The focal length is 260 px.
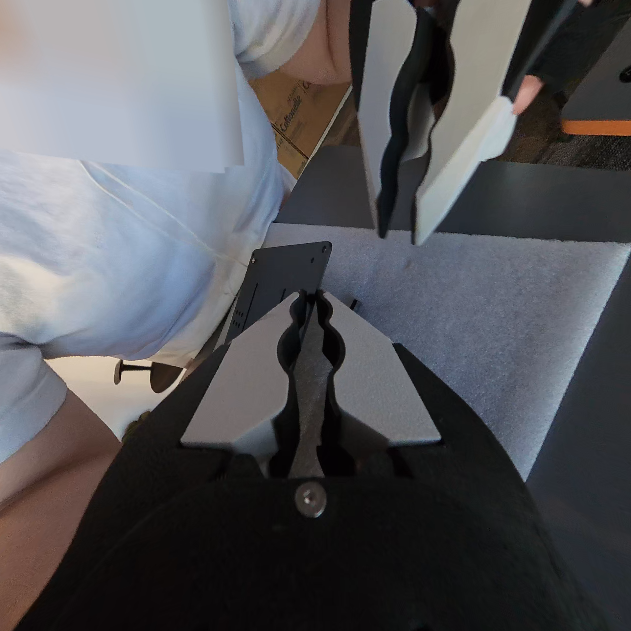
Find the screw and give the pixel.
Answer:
(353, 303)

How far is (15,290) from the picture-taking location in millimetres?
191

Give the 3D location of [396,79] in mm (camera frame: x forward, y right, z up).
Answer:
(121, 37, 108)

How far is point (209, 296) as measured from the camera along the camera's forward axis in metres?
0.29

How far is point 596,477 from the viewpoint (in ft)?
0.30

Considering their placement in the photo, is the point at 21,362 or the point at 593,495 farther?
the point at 21,362

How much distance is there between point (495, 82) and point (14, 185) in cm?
27.8

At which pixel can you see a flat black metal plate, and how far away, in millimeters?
(283, 276), 189 millimeters

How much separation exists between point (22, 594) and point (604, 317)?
0.32 m

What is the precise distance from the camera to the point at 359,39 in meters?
0.13

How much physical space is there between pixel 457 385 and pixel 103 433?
0.981 ft

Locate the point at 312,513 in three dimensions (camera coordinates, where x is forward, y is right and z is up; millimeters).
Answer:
(52, -1, -39)

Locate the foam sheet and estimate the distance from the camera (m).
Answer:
(478, 307), 0.132 m

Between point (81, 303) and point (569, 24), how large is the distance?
32.2cm

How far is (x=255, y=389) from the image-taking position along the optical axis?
0.255ft

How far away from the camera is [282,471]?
0.17 metres

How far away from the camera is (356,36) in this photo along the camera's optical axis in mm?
129

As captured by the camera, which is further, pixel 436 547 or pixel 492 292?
pixel 492 292

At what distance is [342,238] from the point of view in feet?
0.70

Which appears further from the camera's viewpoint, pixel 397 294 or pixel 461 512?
pixel 397 294
